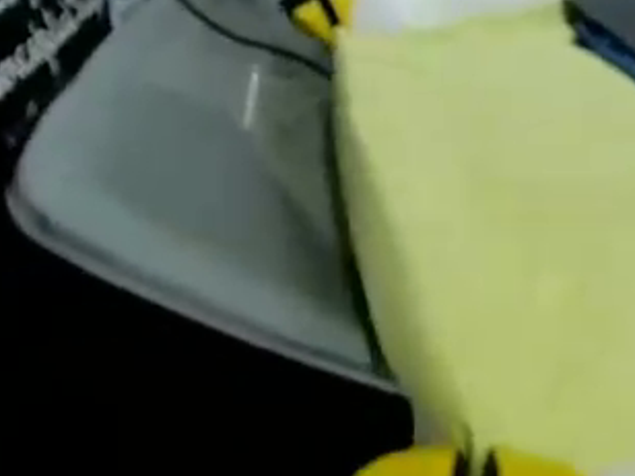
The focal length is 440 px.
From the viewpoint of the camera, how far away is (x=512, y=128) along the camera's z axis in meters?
0.231

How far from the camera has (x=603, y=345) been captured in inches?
5.30

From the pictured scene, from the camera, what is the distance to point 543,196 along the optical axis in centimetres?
19.2

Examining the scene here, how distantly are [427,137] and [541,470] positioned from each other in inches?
7.92

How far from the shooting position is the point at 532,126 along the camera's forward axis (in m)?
0.226

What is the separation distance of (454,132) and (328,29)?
152mm

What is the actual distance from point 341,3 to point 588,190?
25.1 cm

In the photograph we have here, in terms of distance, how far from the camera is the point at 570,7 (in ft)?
0.936

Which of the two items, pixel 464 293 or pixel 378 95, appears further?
pixel 378 95

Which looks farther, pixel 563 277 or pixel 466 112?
pixel 466 112

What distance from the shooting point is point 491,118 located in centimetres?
24.4

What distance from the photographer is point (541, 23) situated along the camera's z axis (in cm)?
29.9

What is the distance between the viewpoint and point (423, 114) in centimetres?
26.4

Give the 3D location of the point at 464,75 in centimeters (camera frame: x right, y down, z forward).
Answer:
(10.1, -12.0, 28.7)

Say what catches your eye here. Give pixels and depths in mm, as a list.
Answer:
- yellow garment (572, 227): 174 mm

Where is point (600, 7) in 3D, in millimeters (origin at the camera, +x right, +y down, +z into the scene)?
(218, -200, 266)

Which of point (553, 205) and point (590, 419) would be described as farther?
point (553, 205)

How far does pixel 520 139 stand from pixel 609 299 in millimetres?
115
